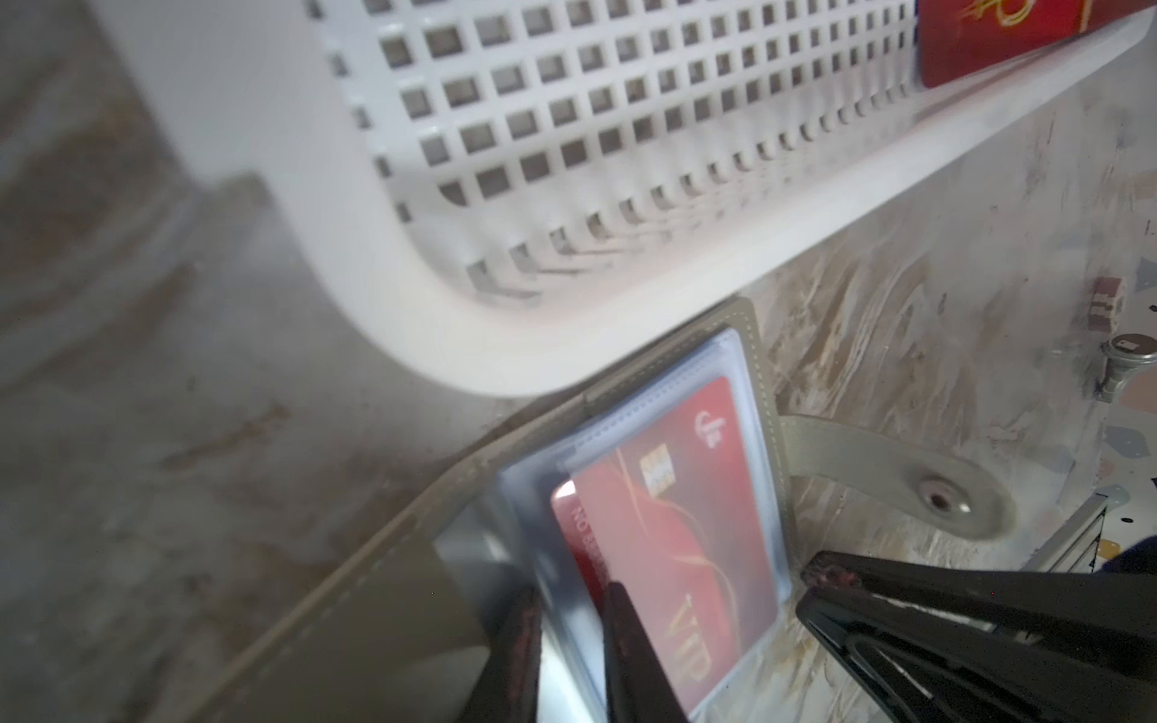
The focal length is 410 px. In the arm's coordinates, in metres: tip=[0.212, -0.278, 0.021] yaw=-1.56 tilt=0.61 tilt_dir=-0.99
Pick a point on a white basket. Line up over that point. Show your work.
White basket: at (536, 172)
Going straight down, the gripper lands at: (572, 606)
Offset right in the picture ≈ -0.006 m
Offset up in the picture ≈ 0.090 m
Picture right, in the arm's axes = (cos(yaw), sin(yaw)) = (cos(-1.56), sin(-1.56)) = (0.011, -1.000)
Picture up, in the arm's axes = (-sin(yaw), cos(yaw)) = (1.000, 0.011)
Move = offset right × picture right + offset up × picture up = -0.006 × (0.011, -1.000) + 0.090 × (1.000, 0.011) = (0.090, 0.007) m
Goal = tip + move = (0.212, -0.278) + (0.090, 0.007) = (0.302, -0.271) m
Length of the move = √(0.090² + 0.007²) = 0.090 m
Already lined up (within 0.02 m)? 0.090 ≥ 0.02, so no
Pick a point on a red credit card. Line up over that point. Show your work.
Red credit card: at (657, 510)
Going straight down, the gripper lands at: (572, 606)
Offset right in the picture ≈ 0.021 m
Offset up in the picture ≈ 0.018 m
Picture right, in the arm's axes = (cos(yaw), sin(yaw)) = (cos(-1.56), sin(-1.56)) = (0.011, -1.000)
Picture up, in the arm's axes = (-sin(yaw), cos(yaw)) = (1.000, 0.011)
Move = offset right × picture right + offset up × picture up = 0.021 × (0.011, -1.000) + 0.018 × (1.000, 0.011) = (0.018, -0.021) m
Goal = tip + move = (0.212, -0.278) + (0.018, -0.021) = (0.230, -0.299) m
Length of the move = √(0.018² + (-0.021)²) = 0.028 m
Already lined up (within 0.02 m)? 0.028 ≥ 0.02, so no
